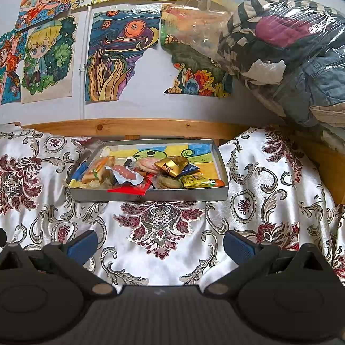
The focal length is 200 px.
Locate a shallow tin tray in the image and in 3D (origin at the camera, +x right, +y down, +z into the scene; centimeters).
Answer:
(148, 195), at (-4.9, 4.8, 39.7)

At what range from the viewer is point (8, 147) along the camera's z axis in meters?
0.386

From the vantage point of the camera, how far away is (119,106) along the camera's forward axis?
0.652 meters

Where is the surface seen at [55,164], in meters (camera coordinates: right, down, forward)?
(-0.301, -0.024, 0.447)

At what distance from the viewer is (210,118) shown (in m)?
0.672

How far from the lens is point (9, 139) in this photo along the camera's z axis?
40.3 centimetres

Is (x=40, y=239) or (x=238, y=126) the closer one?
(x=40, y=239)

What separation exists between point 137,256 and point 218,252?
0.139 meters

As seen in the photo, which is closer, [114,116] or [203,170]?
[203,170]

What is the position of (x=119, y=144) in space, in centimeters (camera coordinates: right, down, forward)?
(-17.0, -9.2, 61.5)

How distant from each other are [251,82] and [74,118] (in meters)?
0.608

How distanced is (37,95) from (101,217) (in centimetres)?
62.4

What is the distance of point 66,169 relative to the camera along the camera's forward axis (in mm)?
456

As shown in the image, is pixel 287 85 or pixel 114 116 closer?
pixel 287 85

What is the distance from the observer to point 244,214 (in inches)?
14.59

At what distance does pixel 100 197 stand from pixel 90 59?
0.521m

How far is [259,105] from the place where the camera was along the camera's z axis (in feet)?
2.156

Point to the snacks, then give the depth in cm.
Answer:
[143,172], 44.7 cm

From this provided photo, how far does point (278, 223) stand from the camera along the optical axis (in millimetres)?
289
